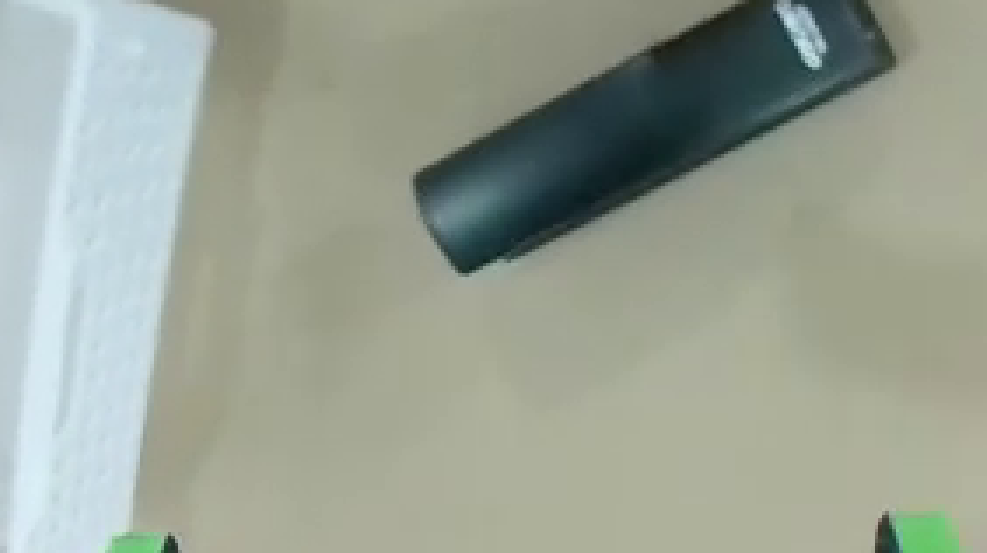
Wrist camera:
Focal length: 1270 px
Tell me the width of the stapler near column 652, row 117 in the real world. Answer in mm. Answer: Around 29 mm across.
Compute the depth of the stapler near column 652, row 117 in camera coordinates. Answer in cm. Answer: Approximately 28.7 cm.
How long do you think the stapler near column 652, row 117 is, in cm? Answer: My estimate is 11.6 cm.
